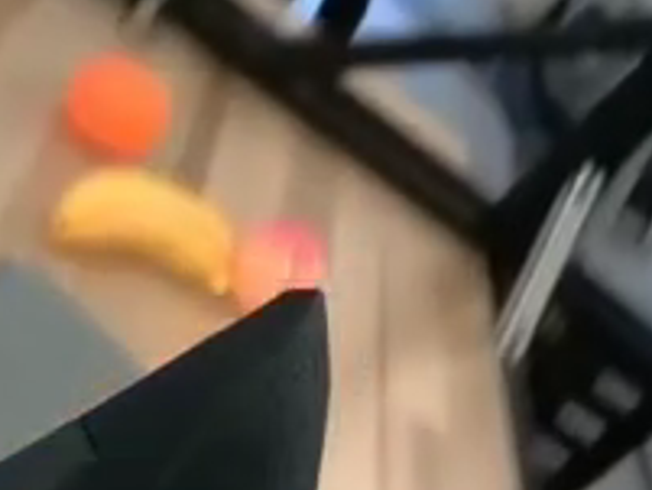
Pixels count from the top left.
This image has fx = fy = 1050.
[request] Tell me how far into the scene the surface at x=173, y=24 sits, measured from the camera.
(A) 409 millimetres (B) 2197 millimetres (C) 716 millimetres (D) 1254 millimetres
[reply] (C) 716 millimetres
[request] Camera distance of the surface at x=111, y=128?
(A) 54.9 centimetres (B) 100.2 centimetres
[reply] (A) 54.9 centimetres
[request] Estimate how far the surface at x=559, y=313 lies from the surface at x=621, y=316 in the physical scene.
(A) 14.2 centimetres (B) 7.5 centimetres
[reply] (B) 7.5 centimetres
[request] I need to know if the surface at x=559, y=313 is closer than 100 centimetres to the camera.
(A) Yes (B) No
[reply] (A) Yes
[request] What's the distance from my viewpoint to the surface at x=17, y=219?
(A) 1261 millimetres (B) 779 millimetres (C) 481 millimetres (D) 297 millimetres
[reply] (C) 481 millimetres
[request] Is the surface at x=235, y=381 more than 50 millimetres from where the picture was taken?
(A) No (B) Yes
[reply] (B) Yes
